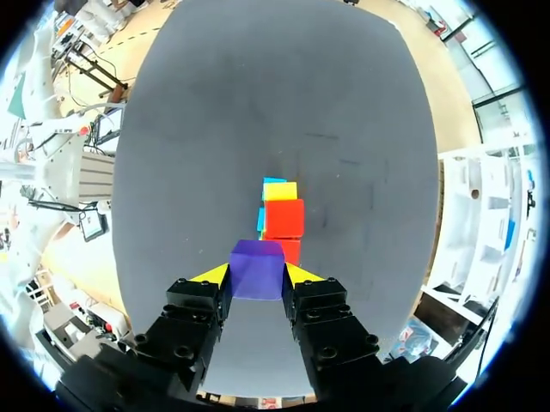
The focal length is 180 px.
Input: farther from camera: the red cubes near column 284, row 219 than the point at column 271, row 152?
Output: no
Input: Quick one: depth of the purple cube near column 256, row 265?
Output: 3.7 inches from the camera.
Input: Compare the depth of the point at column 289, row 257 and the point at column 121, row 269. Which is farther?
Output: That would be the point at column 121, row 269.
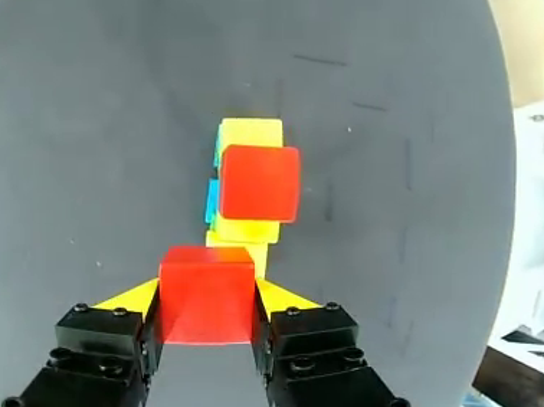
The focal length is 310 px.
Input: farther from camera: the point at column 395, row 102 than the point at column 186, row 327?
Output: yes
Input: Quick one: depth of the red cube near column 205, row 292?
Output: 4.0 inches from the camera.
Input: Compare the depth of the point at column 199, row 29 and the point at column 278, row 348. Which is farther?
Output: That would be the point at column 199, row 29.
